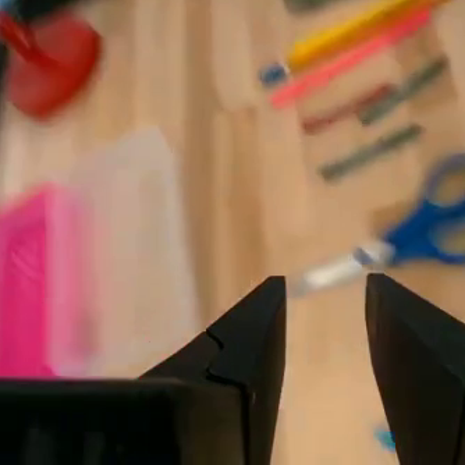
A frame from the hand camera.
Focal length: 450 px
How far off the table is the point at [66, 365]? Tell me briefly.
Measured up from the table, the point at [66, 365] is at 3.2 cm.
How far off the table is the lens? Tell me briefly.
The lens's height over the table is 31.9 cm.
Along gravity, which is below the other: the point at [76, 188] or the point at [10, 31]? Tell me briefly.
The one that's lower is the point at [76, 188].
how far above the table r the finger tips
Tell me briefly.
The tool tip's height over the table is 21.6 cm.
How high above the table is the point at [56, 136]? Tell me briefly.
The point at [56, 136] is 0.0 cm above the table.
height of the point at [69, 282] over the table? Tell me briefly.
Relative to the table, the height of the point at [69, 282] is 2.3 cm.
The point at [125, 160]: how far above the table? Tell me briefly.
Measured up from the table, the point at [125, 160] is at 1.7 cm.
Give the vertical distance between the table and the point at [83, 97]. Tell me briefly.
Measured up from the table, the point at [83, 97] is at 0.0 cm.
